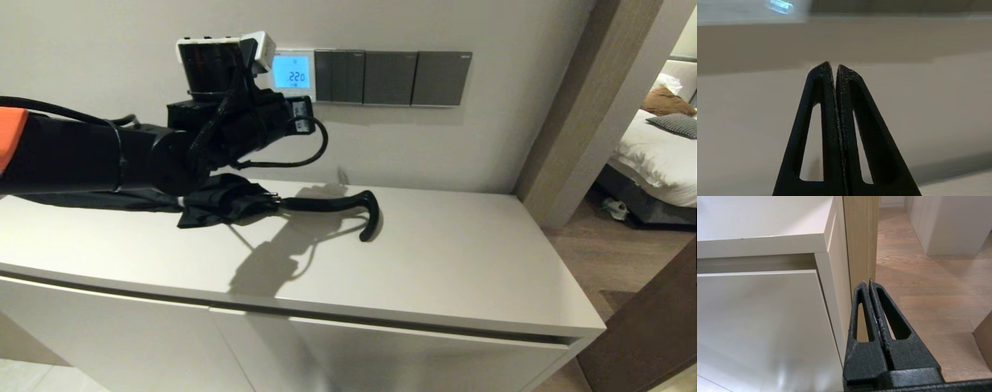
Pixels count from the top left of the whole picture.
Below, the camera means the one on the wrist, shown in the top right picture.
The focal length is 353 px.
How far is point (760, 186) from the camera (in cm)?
27.8
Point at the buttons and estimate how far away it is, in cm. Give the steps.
Pixel: (780, 5)
Endpoints: (767, 1), (792, 11)
Size in pixels = √((792 - 767)² + (11 - 1)²) = 27 px
Real size ≈ 1.1 cm
Distance from the camera = focal length · real size / size in pixels = 353 · 1.1 / 27 = 14.4 cm
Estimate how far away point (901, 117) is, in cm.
26.9
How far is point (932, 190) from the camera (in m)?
0.308
